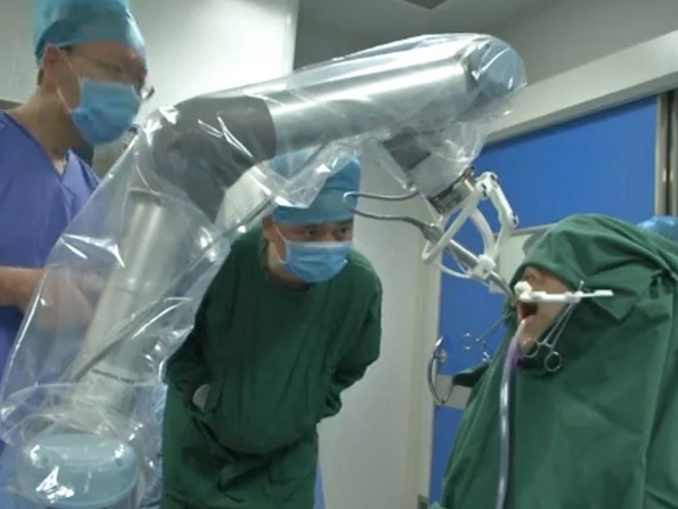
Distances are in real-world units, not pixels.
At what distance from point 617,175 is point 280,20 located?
121 centimetres

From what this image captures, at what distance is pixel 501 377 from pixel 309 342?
424mm

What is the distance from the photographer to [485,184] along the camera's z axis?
0.75 meters

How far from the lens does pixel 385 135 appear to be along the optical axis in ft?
2.32

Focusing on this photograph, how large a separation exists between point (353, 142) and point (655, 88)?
1777 mm

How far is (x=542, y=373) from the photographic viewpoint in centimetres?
93

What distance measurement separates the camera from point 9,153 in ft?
3.07

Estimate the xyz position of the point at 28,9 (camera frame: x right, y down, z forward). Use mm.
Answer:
(-883, -697, 1966)

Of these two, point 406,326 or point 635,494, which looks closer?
point 635,494

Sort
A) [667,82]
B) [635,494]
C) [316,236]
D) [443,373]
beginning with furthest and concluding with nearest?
[443,373], [667,82], [316,236], [635,494]

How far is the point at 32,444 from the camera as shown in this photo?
50 cm

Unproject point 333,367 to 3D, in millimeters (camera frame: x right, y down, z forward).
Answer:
(-12, 216, 1350)

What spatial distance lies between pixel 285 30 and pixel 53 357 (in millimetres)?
1969

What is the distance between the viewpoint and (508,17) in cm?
281

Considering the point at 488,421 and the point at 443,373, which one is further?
the point at 443,373

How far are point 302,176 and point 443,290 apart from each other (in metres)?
2.34

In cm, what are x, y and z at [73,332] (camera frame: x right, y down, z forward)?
(-23, 7, 59)

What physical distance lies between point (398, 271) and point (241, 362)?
186 centimetres

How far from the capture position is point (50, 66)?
0.98 m

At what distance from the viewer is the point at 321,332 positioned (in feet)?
4.28

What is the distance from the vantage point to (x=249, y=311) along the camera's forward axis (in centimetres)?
125

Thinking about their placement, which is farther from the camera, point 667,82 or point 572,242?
point 667,82

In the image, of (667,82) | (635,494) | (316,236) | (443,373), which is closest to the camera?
(635,494)
